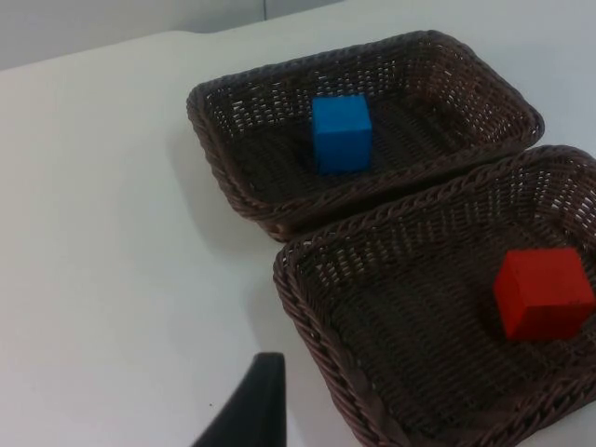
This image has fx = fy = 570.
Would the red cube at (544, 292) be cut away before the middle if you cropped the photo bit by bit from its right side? Yes
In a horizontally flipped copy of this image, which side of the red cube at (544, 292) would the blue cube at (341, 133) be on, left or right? Right
